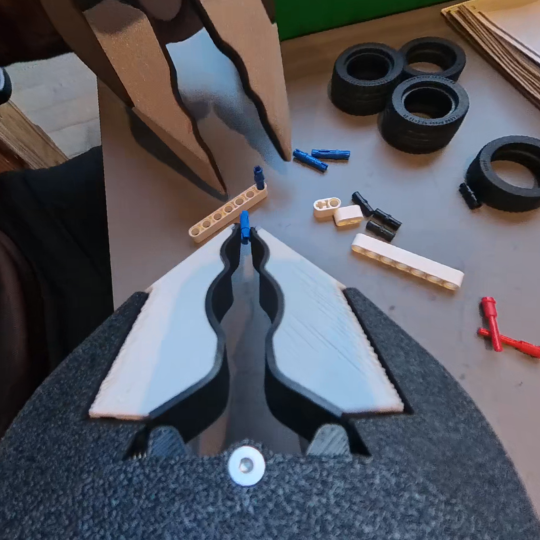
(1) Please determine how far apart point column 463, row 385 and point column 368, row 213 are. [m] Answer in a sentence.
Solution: A string stretched from point column 463, row 385 to point column 368, row 213 would measure 0.096 m.
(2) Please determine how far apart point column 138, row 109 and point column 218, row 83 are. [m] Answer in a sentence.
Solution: A string stretched from point column 138, row 109 to point column 218, row 83 would measure 0.117 m.
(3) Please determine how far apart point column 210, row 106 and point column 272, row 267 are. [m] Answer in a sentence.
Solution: A string stretched from point column 210, row 106 to point column 272, row 267 would measure 0.180 m.
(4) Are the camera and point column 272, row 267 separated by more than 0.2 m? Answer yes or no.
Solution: no
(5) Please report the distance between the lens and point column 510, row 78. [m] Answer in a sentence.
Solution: The image puts point column 510, row 78 at a depth of 0.220 m.
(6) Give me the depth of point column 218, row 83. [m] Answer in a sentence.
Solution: Along the camera's viewing axis, point column 218, row 83 is 0.242 m out.
